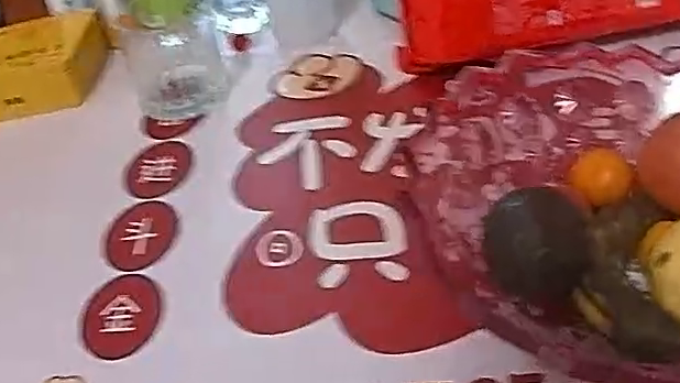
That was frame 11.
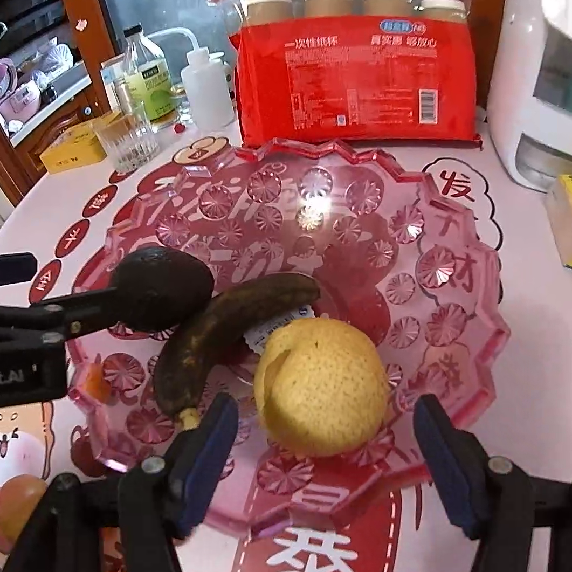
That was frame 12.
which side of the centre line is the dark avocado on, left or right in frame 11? Right
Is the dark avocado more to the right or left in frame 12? Left
